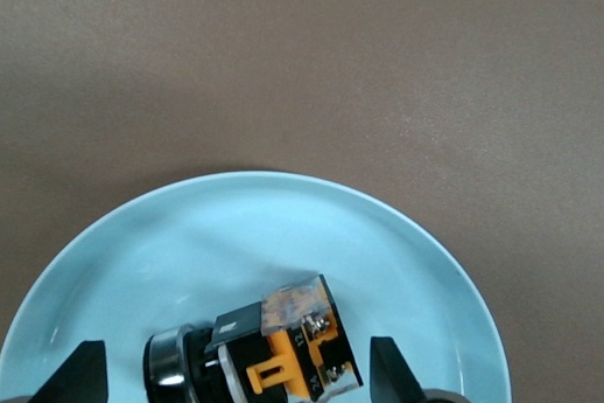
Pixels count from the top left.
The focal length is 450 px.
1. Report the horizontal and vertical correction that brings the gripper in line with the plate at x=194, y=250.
1.8 centimeters to the left; 3.3 centimeters up.
